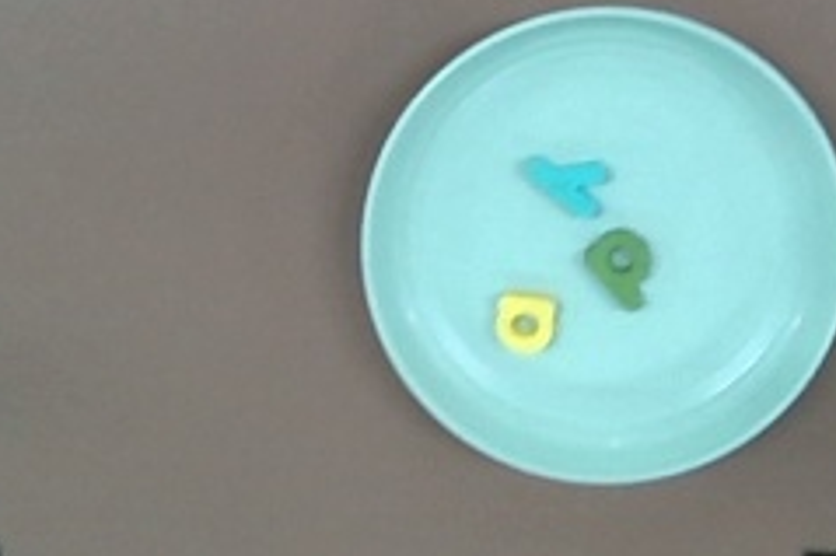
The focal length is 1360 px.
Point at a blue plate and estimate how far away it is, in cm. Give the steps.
Position in the image: (589, 134)
Edge pixels: (608, 8), (608, 480)
Size in pixels = 480 - 8 = 472 px
Actual size ~ 19.8 cm
Distance = focal length * actual size / size in pixels = 1360 * 19.8 / 472 = 57.1 cm
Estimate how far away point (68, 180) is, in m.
0.582
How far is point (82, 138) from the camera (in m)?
0.579
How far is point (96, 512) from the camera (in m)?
0.604
